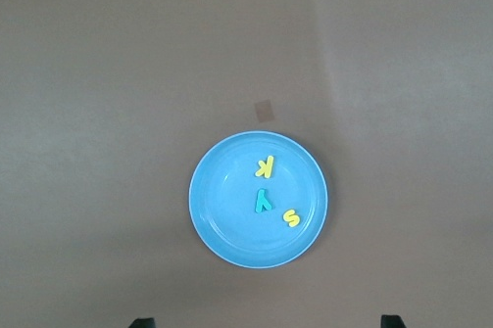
To pick up the blue plate at [253, 232], how wide is it across (cm)?
19.7 cm.
What's the z-distance of the blue plate at [253, 232] from the camera (cm)?
56.4 cm.
